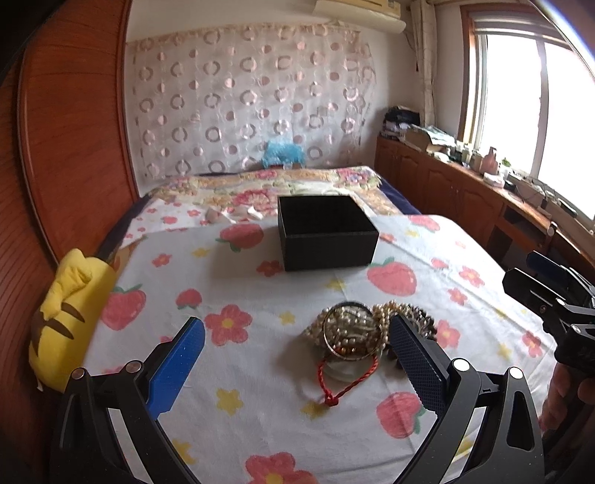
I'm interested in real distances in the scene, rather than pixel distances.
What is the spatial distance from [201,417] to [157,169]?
2.277 m

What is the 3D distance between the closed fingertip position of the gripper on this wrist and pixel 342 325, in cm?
10.9

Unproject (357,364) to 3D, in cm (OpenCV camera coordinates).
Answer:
(6.0, 11.1, 20.4)

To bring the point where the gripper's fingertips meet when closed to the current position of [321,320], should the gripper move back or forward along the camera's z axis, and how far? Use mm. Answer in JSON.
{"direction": "forward", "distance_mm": 99}

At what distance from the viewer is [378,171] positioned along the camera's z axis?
2.205 m

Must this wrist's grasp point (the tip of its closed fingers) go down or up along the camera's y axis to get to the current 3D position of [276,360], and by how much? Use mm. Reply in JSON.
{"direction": "down", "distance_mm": 70}

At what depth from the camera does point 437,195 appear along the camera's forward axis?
1.453 meters

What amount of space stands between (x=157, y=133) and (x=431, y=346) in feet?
7.618

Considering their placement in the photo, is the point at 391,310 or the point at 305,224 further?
the point at 305,224

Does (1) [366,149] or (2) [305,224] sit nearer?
(2) [305,224]

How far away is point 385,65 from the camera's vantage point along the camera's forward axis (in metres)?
1.580

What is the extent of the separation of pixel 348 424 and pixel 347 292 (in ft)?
0.539

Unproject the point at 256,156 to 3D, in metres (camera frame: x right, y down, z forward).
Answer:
(-0.385, -0.908, 2.004)

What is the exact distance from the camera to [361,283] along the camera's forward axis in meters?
0.298

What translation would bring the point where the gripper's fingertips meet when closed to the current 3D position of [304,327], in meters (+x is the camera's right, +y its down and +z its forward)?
(0.008, 0.046, 0.111)

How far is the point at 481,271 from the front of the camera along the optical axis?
1.048 ft

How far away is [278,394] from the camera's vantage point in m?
0.178

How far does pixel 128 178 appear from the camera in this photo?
96.0 centimetres

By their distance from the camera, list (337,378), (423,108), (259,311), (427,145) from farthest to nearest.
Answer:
(423,108) > (427,145) > (259,311) > (337,378)

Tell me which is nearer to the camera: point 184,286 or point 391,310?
point 391,310

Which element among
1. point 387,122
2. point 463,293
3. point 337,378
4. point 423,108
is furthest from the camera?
point 387,122

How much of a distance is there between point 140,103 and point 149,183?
824 mm

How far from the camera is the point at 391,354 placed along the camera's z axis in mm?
206

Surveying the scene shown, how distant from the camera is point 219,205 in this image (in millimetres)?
1097

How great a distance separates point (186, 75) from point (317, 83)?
118.4 cm

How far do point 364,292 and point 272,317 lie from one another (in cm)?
12.2

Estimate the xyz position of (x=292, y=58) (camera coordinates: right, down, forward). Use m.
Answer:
(-0.042, -1.720, 1.475)
